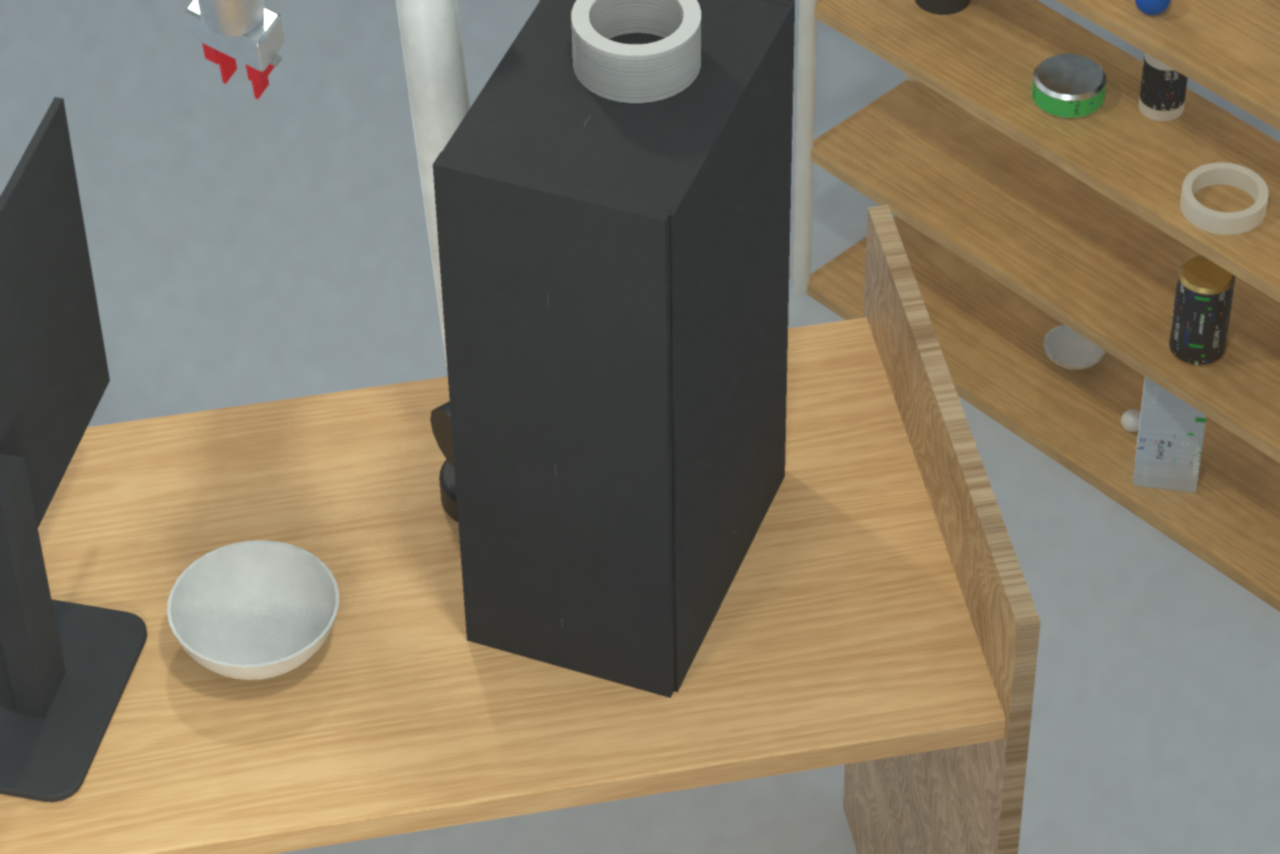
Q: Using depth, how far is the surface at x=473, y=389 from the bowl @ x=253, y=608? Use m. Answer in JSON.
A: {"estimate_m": 0.38}
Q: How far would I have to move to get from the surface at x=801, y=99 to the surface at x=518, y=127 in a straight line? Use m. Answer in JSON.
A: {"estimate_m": 1.61}
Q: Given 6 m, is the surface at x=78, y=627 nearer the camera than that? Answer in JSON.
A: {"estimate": true}
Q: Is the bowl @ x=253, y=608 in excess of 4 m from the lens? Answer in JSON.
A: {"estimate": false}
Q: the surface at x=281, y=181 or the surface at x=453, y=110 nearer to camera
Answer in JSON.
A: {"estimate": "surface at x=453, y=110"}
